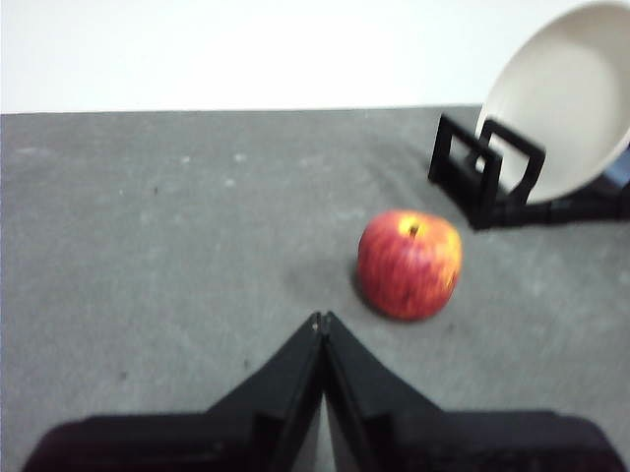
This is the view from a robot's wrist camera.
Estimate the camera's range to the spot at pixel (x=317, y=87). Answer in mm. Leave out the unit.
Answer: 740
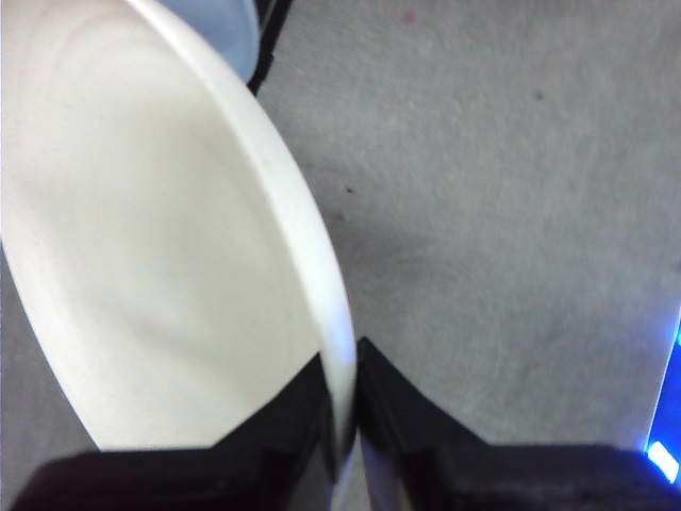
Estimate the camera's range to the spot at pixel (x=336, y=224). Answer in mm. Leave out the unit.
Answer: 406
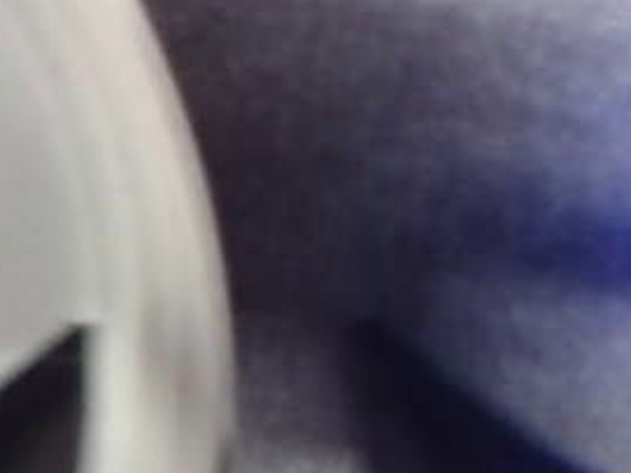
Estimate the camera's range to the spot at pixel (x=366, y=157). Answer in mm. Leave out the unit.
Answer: 133
